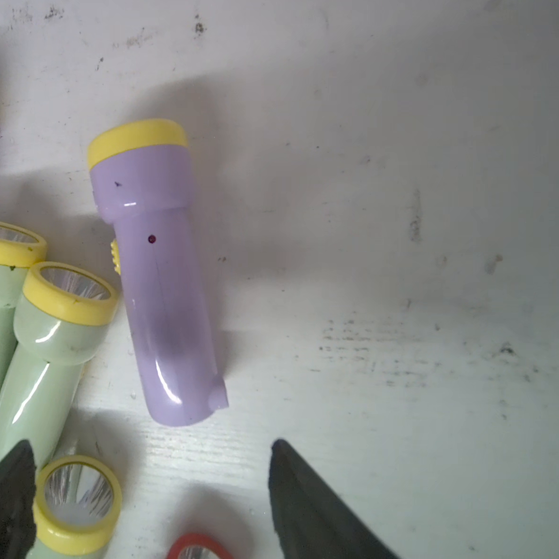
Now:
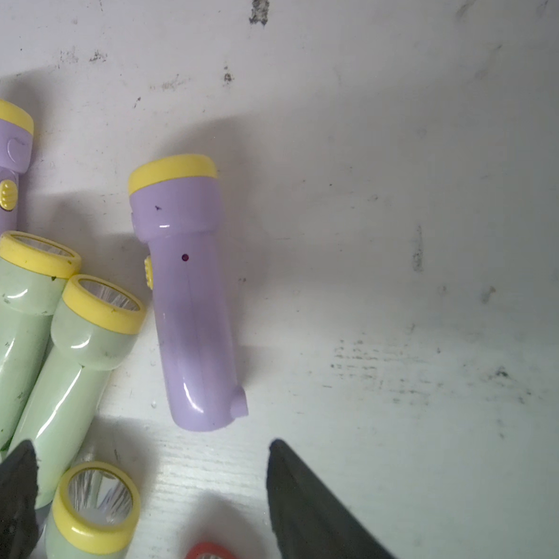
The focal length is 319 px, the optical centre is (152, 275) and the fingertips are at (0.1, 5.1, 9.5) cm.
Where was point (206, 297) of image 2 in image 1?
[178, 282]
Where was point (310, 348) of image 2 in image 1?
[297, 330]
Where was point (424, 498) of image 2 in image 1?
[419, 483]
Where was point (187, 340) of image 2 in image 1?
[160, 330]
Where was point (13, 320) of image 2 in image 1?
out of view
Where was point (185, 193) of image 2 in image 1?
[149, 166]
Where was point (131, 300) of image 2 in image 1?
[101, 287]
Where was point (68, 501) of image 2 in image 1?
[44, 501]
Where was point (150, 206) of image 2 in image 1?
[109, 183]
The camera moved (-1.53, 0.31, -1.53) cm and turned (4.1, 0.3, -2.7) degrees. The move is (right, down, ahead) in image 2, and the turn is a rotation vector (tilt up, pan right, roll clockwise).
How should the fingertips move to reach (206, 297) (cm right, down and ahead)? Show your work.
Match in image 1: (178, 282)
Lens distortion: small
Corrected for the turn = (178, 282) rotated by (-4.1, -0.3, 2.7) degrees = (176, 306)
Parallax in x = 176 − 206 = -30 px
Pixels from centre = 176 − 152 = 24 px
Depth = (focal length × move right − pixels from centre × move ahead) / parallax = (319 × (-1.53) − 24 × (-1.53)) / (-30) = (-488.07 − (-36.72)) / (-30) = -451.35 / (-30) = 15.0 cm
Right of the camera = (x − centre x) × depth / focal length = (206 − 152) × 15.0 / 319 = 2.5 cm
Down from the camera = (y − centre y) × depth / focal length = (297 − 275) × 15.0 / 319 = 1.0 cm
From the fingertips = (right, down, depth) − fingertips = (2.5, 1.0, 15.0) − (0.1, 5.1, 9.5) = (2.4, -4.1, 5.5) cm
Between the fingers? no
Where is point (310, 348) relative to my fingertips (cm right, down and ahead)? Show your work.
Match in image 1: (297, 330)
Lens distortion: small
Corrected for the turn = (297, 330) rotated by (-4.1, -0.3, 2.7) degrees = (294, 361)
Parallax in x = 294 − 310 = -16 px
Pixels from centre = 294 − 152 = 142 px
Depth = (focal length × move right − pixels from centre × move ahead) / parallax = (319 × (-1.53) − 142 × (-1.53)) / (-16) = (-488.07 − (-217.26)) / (-16) = -270.81 / (-16) = 16.9 cm
Right of the camera ≈ 8.4 cm
Down from the camera ≈ 3.6 cm
From the fingertips = (right, down, depth) − fingertips = (8.4, 3.6, 16.9) − (0.1, 5.1, 9.5) = (8.3, -1.5, 7.4) cm
Between the fingers? no
